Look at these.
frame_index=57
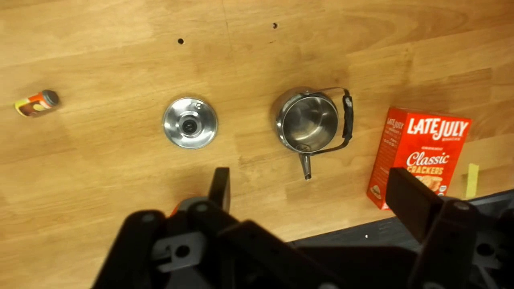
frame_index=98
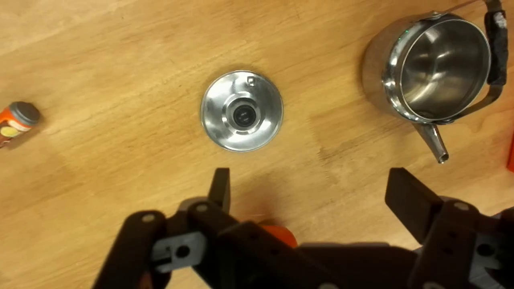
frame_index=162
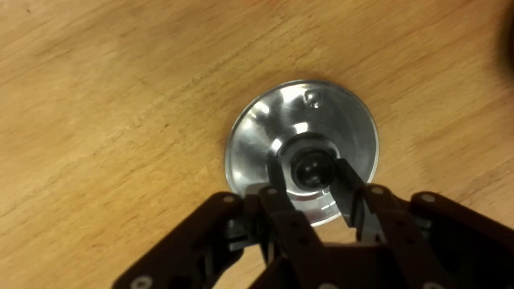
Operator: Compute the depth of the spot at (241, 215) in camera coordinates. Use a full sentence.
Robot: From where the picture was taken, the spot at (241, 215) is about 11.7 cm away.
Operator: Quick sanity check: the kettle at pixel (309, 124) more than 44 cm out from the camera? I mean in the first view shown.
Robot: yes
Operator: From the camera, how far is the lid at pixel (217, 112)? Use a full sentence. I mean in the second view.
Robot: Along the camera's viewing axis, the lid at pixel (217, 112) is 33.0 cm out.
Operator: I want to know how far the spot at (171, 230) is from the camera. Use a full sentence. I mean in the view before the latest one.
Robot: The range from the camera to the spot at (171, 230) is 10.8 cm.
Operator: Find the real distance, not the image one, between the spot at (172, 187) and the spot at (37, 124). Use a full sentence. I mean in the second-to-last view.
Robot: Measured in 3D, the distance from the spot at (172, 187) to the spot at (37, 124) is 16.0 cm.
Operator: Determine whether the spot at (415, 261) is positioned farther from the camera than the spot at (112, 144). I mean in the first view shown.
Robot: no
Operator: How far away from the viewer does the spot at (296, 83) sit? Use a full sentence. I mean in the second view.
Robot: The spot at (296, 83) has a depth from the camera of 34.7 cm.
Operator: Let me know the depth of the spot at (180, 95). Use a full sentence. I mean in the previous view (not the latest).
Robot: Judging by eye, the spot at (180, 95) is 33.2 cm from the camera.
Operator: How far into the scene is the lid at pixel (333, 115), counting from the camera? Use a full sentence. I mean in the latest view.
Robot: The camera is separated from the lid at pixel (333, 115) by 17.4 cm.
